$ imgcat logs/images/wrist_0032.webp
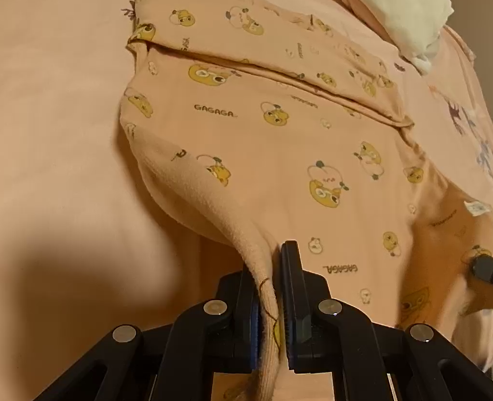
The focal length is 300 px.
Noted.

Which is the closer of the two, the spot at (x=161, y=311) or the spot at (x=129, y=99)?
spot at (x=161, y=311)
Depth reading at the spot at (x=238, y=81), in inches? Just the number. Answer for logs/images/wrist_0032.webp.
9.6
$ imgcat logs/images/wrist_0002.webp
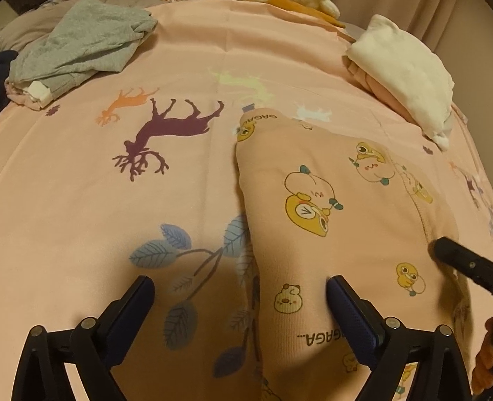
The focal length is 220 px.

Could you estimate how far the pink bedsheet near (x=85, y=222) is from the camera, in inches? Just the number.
4.7
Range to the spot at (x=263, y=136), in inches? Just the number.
5.9
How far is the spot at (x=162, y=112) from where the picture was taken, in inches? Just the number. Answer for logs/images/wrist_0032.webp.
7.7
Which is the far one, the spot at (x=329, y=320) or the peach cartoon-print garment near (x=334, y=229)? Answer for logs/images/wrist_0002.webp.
peach cartoon-print garment near (x=334, y=229)
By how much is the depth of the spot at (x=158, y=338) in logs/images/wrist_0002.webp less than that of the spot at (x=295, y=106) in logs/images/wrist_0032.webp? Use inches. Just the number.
6.7
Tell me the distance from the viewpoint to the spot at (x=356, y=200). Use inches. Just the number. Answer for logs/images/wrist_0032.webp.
9.7
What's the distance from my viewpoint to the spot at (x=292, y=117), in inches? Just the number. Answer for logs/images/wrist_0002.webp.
9.0
